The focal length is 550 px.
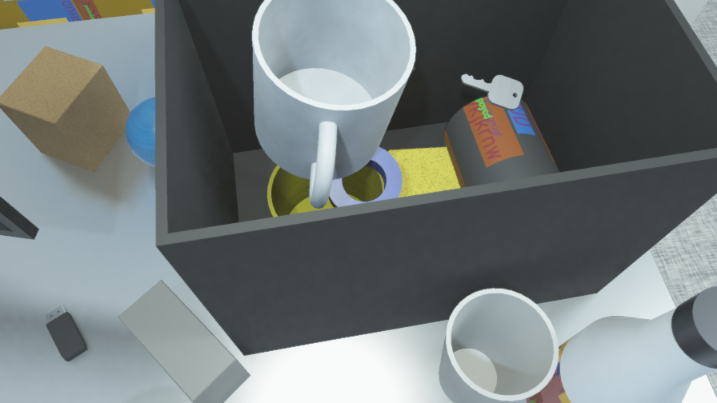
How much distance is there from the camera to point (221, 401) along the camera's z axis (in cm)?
41.3

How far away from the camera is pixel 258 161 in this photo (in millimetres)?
523

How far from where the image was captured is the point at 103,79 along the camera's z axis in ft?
1.601

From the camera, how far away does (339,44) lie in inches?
14.56

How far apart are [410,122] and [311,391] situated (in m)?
0.265

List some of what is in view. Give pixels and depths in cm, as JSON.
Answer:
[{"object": "cup", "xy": [497, 349], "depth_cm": 41.4}, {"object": "box", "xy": [184, 346], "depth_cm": 38.3}, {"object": "mug", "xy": [331, 72], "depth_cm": 39.7}]

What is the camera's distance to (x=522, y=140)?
40.6 centimetres

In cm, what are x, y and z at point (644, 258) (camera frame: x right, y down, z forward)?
(25.2, 5.0, 48.0)

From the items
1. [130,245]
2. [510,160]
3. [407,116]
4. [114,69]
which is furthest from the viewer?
[114,69]

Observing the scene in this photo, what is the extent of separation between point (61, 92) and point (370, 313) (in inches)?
12.70

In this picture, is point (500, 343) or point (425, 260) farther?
point (500, 343)

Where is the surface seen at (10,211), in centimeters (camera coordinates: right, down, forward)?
(-21.4, 0.6, 33.6)

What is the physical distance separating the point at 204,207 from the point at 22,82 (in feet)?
0.835

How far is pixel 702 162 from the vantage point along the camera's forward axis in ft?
0.888

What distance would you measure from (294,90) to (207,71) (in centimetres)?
8.6

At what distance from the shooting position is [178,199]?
27.7cm

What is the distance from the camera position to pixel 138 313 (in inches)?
15.50

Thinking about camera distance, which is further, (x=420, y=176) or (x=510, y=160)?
(x=420, y=176)
